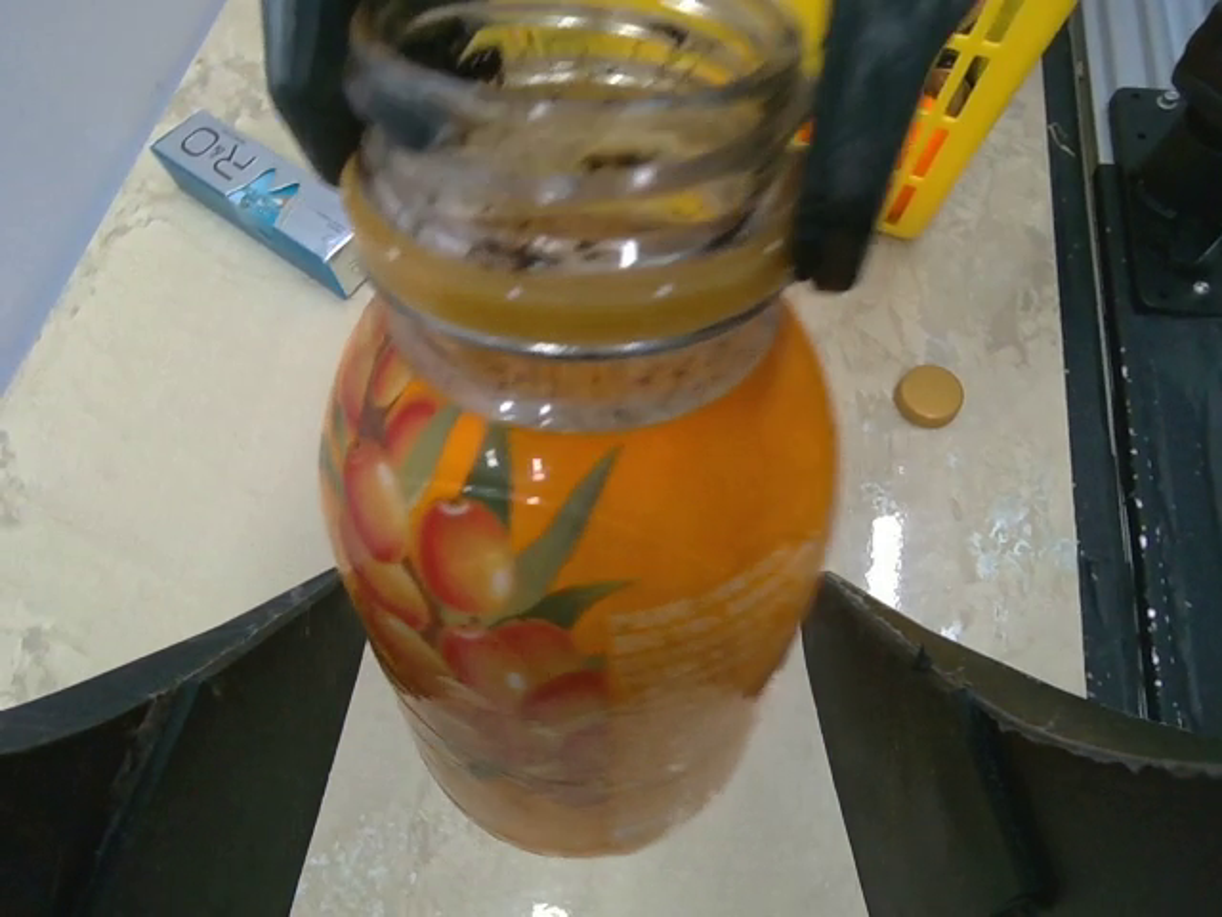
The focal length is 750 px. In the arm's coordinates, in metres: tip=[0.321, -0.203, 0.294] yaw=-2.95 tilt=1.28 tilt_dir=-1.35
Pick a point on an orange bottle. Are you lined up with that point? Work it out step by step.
Orange bottle: at (579, 438)
Spot straight below the gripper: (582, 587)
Gap right in the picture: about 0.012 m
Gap up in the picture: about -0.012 m, after correcting for the viewing angle (in raw pixels, the point is above the landing spot)
Picture right, in the arm's axes = (cos(yaw), sin(yaw)) = (cos(-2.95), sin(-2.95)) = (-0.982, -0.190)
Picture up, in the arm's axes = (-sin(yaw), cos(yaw)) = (0.190, -0.982)
Move = gap right * picture right + gap up * picture up = 0.012 * (-0.982, -0.190) + (-0.012) * (0.190, -0.982) = (-0.014, 0.010) m
New position = tip + move = (0.321, -0.203) + (-0.014, 0.010) = (0.307, -0.193) m
Distance to move = sqrt((-0.014)^2 + 0.010^2) = 0.017 m
Lined up (within 0.02 m)? 0.017 < 0.02, so yes
